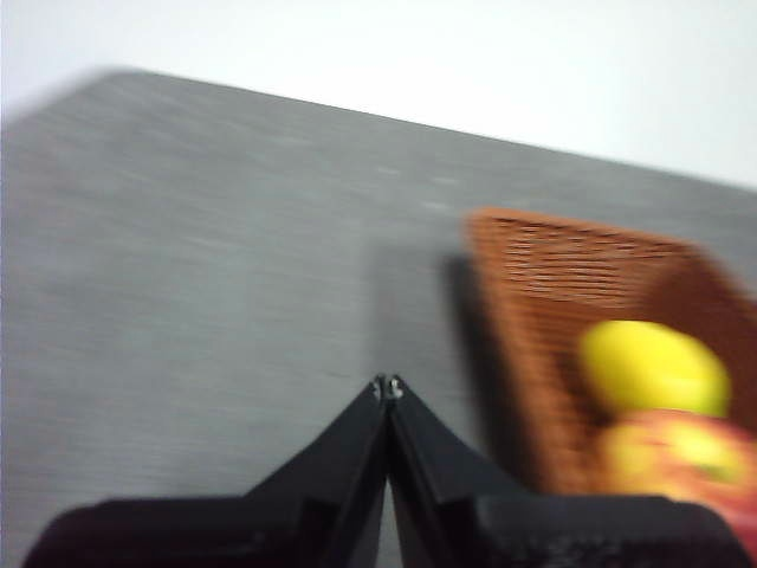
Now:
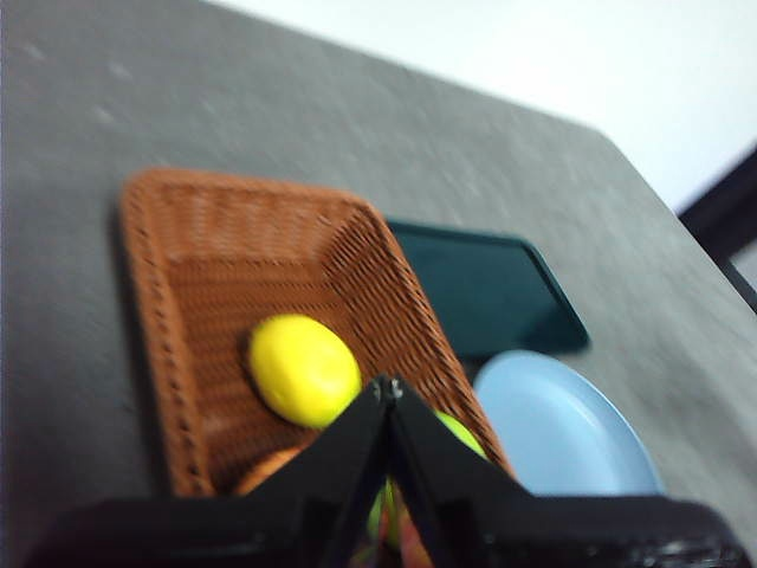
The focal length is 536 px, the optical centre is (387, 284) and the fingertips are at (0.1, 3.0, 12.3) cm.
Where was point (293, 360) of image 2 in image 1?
[640, 354]
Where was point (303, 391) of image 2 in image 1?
[655, 384]
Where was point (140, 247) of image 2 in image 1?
[485, 265]
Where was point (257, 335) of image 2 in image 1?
[591, 342]
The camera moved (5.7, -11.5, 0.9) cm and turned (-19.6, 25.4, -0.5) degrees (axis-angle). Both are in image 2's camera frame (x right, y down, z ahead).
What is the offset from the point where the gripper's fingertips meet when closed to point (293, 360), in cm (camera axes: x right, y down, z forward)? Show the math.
Same point in image 1: (640, 354)
Lens distortion: small
Corrected for the turn = (640, 354) rotated by (19.6, -25.4, 0.5) degrees = (386, 169)
Parallax in y = 169 - 360 = -191 px
Pixels from centre = 169 - 284 = -115 px
Depth = (focal length × move down - pixels from centre × move ahead) / parallax = (536 × (-11.5) - (-115) × 0.9) / (-191) = (-6164 - (-103.5)) / (-191) = -6060.5 / (-191) = 31.7 cm
Right of the camera = (x - centre x) × depth / focal length = (293 - 387) × 31.7 / 536 = -5.6 cm
Down from the camera = (y - centre y) × depth / focal length = (360 - 284) × 31.7 / 536 = 4.5 cm
Offset = (right, down, depth) - fingertips = (-5.6, 4.5, 31.7) - (0.1, 3.0, 12.3) = (-5.7, 1.5, 19.4) cm
If I closed now, would that point be between the fingertips? no
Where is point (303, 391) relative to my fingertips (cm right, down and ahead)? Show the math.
Same point in image 1: (655, 384)
Lens distortion: small
Corrected for the turn = (655, 384) rotated by (19.6, -25.4, 0.5) degrees = (396, 196)
Parallax in y = 196 - 391 = -195 px
Pixels from centre = 196 - 284 = -88 px
Depth = (focal length × move down - pixels from centre × move ahead) / parallax = (536 × (-11.5) - (-88) × 0.9) / (-195) = (-6164 - (-79.2)) / (-195) = -6084.8 / (-195) = 31.2 cm
Right of the camera = (x - centre x) × depth / focal length = (303 - 387) × 31.2 / 536 = -4.9 cm
Down from the camera = (y - centre y) × depth / focal length = (391 - 284) × 31.2 / 536 = 6.2 cm
Offset = (right, down, depth) - fingertips = (-4.9, 6.2, 31.2) - (0.1, 3.0, 12.3) = (-5.0, 3.2, 18.9) cm
If I closed now, would that point be between the fingertips? no
